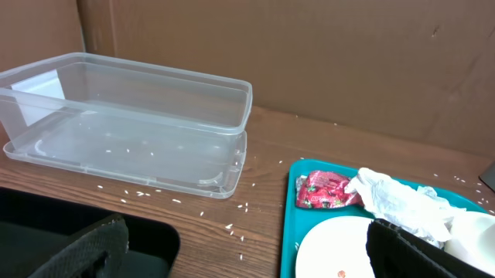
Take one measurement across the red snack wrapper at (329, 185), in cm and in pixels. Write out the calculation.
True size: about 5.1 cm
Opposite edges: (329, 172), (329, 208)
Size in pixels = 208 - 172 = 36 px
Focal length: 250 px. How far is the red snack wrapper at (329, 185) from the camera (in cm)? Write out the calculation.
Distance = focal length * true size / size in pixels = 250 * 5.1 / 36 = 35.4 cm
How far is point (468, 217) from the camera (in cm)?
30.4
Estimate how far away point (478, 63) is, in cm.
49.7
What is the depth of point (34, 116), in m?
0.313
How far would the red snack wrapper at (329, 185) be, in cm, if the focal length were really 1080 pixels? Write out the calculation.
Distance = focal length * true size / size in pixels = 1080 * 5.1 / 36 = 153.0 cm
